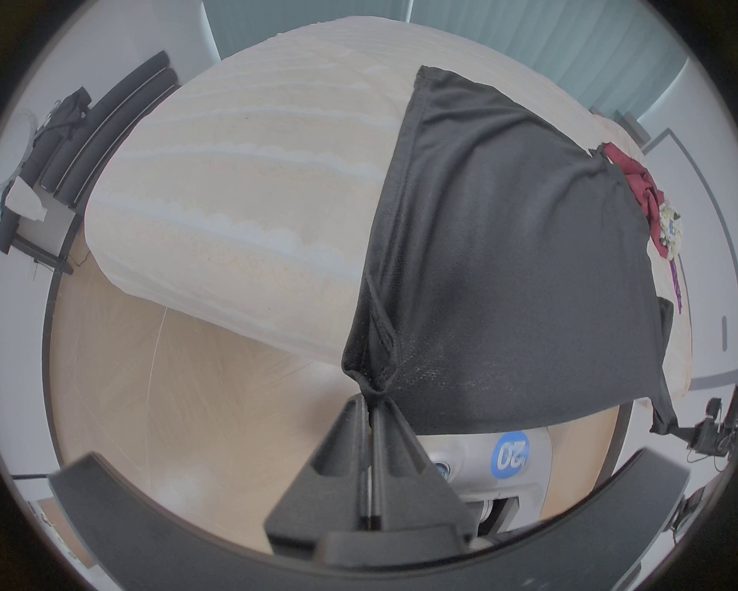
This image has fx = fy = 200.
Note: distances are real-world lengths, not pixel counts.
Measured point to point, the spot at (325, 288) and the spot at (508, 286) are 5.0 in apart.
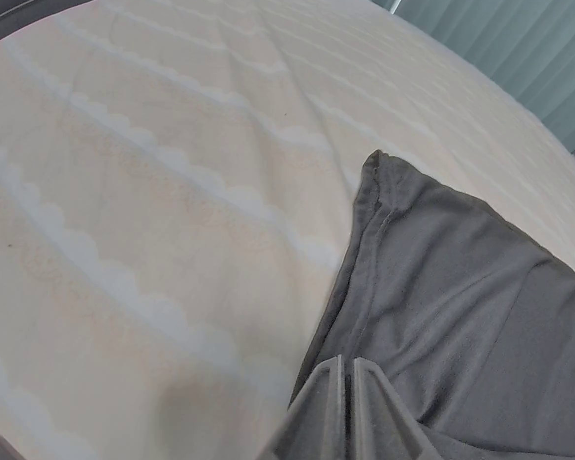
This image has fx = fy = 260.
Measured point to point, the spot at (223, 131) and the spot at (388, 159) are 5.1 in apart.
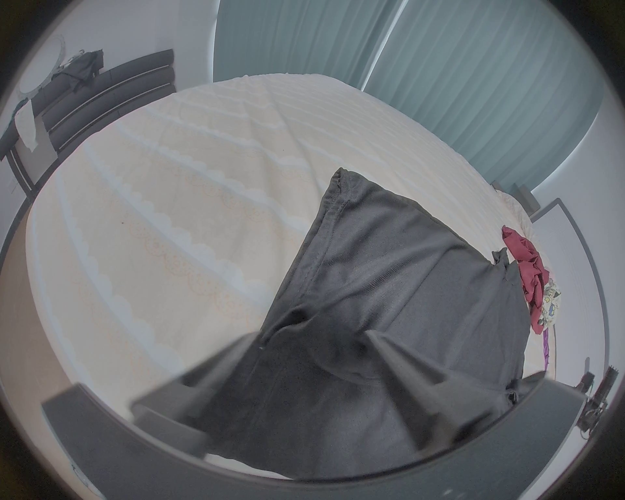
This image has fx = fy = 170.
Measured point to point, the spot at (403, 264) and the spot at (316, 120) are 13.2 in apart.
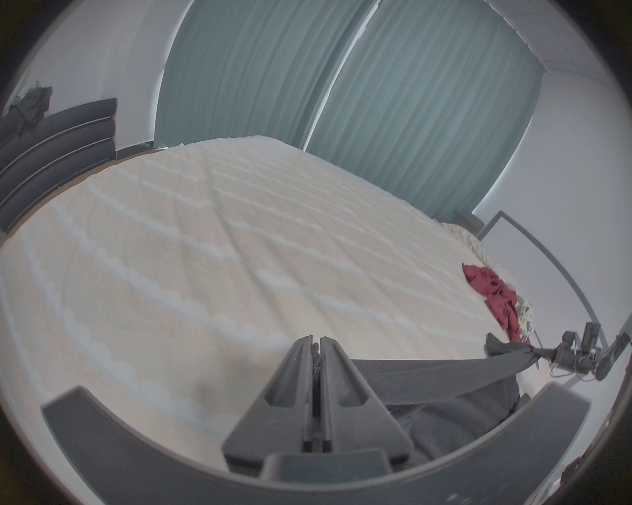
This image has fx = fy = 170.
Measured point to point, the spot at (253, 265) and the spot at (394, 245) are 14.1 in apart.
